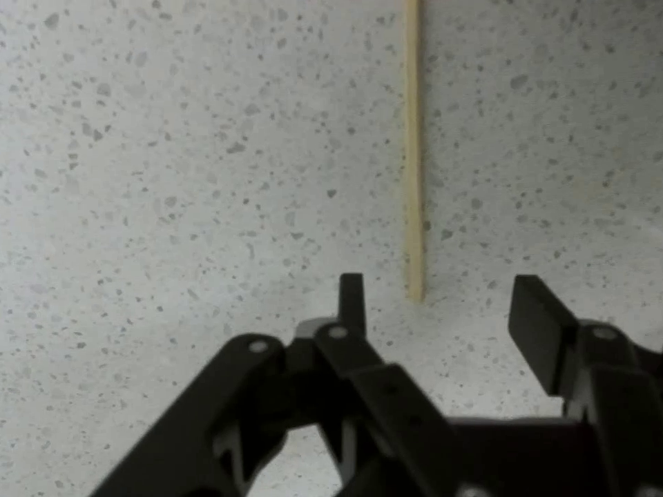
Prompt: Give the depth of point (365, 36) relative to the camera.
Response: 6.2 inches

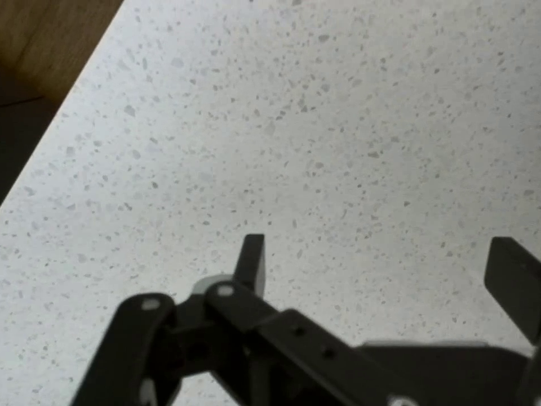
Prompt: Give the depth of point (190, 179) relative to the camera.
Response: 8.8 inches

